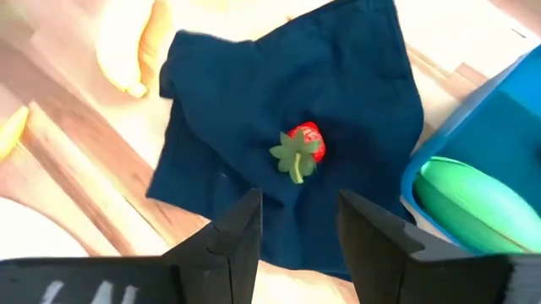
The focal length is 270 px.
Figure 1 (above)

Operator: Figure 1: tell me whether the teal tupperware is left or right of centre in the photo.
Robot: right
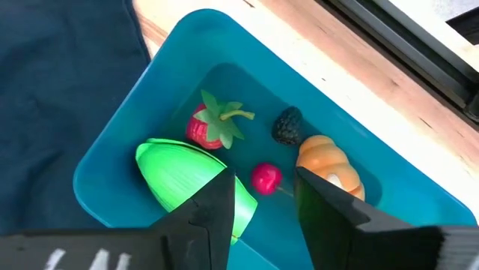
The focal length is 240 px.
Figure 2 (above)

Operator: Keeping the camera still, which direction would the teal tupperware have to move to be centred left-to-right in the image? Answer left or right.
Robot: right
